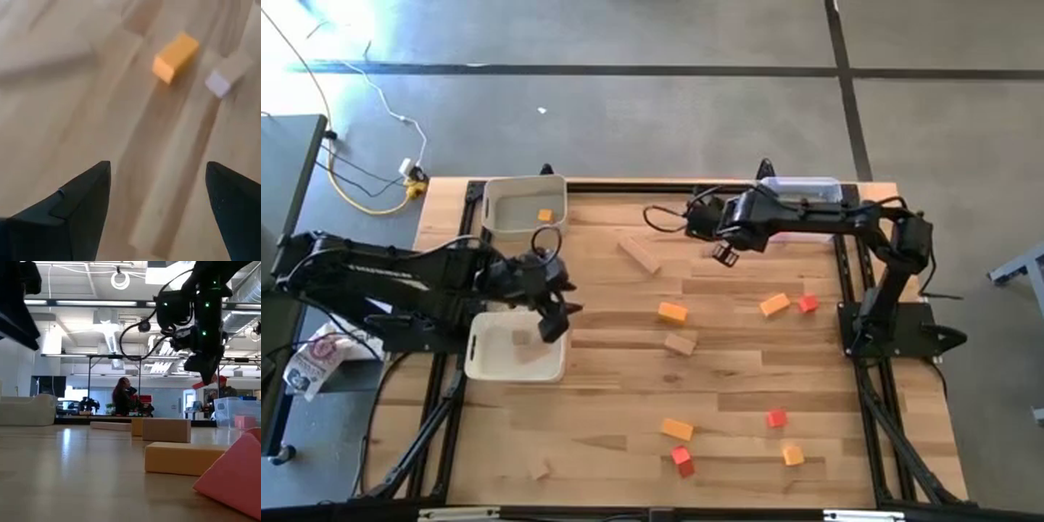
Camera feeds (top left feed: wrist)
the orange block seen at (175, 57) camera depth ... 11.4 inches
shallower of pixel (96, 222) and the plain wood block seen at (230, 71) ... pixel (96, 222)
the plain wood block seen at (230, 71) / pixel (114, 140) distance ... 6.7 inches
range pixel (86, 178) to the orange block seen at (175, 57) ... 9.5 inches
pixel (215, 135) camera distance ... 11.4 inches
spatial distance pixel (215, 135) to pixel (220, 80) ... 2.7 inches
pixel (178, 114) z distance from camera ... 11.5 inches
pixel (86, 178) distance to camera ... 3.3 inches
